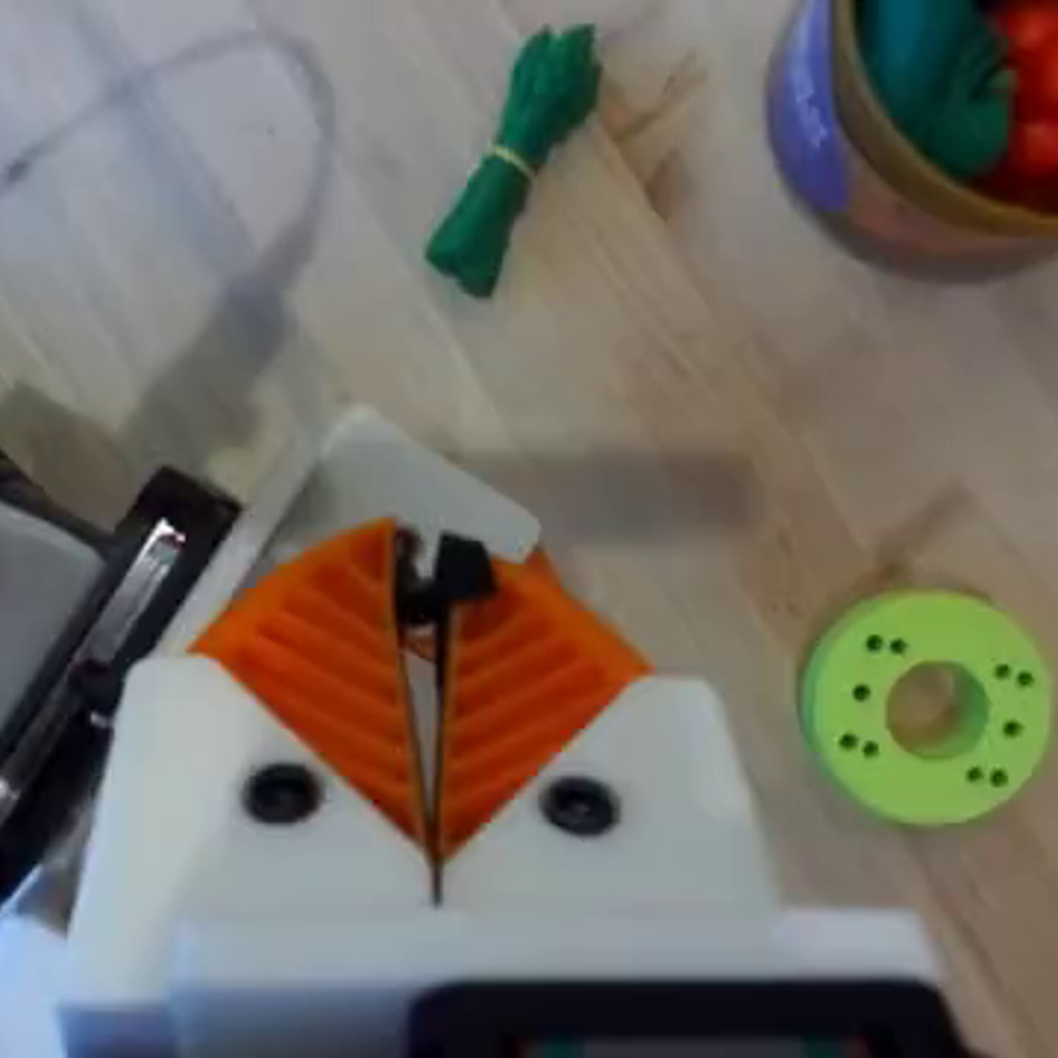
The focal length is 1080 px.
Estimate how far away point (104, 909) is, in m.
0.12
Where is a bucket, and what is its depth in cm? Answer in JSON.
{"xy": [909, 218], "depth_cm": 34.9}
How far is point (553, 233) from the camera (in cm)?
41.1
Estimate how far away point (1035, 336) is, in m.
0.41
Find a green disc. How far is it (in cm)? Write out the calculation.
Position in the image: (936, 783)
Opposite edges: (803, 708), (1050, 708)
Size in pixels = 1050 - 803 = 247 px
Actual size ≈ 9.0 cm
Distance = focal length × actual size / size in pixels = 1080 × 9.0 / 247 = 39.4 cm
